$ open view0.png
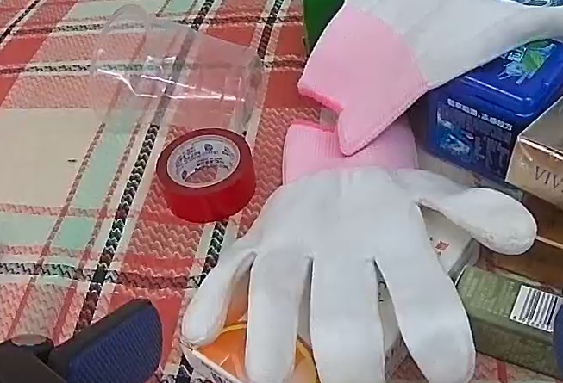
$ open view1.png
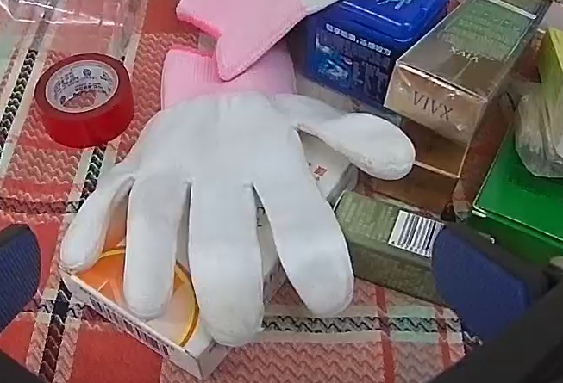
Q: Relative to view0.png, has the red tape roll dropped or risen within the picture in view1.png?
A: risen
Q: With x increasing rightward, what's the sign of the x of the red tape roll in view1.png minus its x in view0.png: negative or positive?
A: negative
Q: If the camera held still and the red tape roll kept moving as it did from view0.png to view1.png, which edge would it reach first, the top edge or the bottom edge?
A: the top edge
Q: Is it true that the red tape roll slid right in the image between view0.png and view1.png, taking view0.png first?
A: no
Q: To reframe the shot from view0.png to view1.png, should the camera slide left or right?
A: right
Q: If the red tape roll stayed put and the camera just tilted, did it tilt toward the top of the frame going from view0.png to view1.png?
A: no
